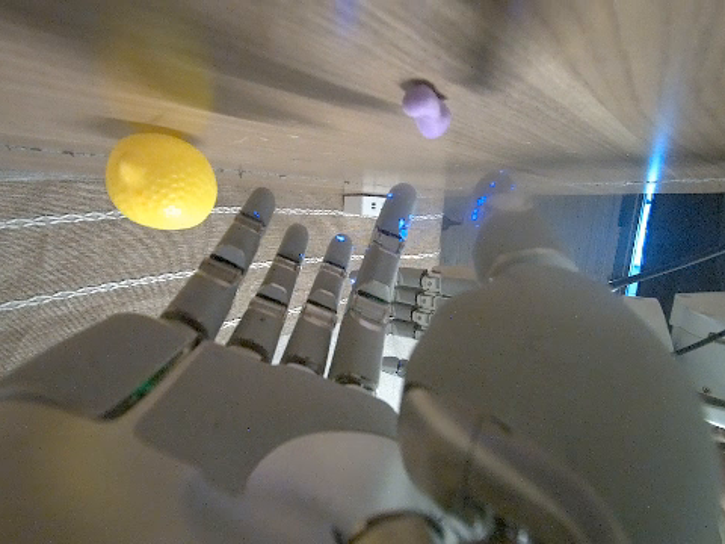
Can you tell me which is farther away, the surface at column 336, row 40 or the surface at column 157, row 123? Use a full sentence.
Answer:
For the surface at column 336, row 40 versus the surface at column 157, row 123, the deeper object is the surface at column 157, row 123.
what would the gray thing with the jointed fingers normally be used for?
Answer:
it's a robot hand, used for grabbing and handling objects.
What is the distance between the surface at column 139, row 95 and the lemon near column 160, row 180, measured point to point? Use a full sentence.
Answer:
The estimated distance from the lemon near column 160, row 180 to the surface at column 139, row 95 is 5 centimetres.
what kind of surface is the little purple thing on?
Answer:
it's on a wooden-looking surface with visible grain.
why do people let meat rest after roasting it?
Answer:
resting helps the meat hold on to its juices when you cut it.
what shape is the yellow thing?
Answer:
a rounded oval with a small nub
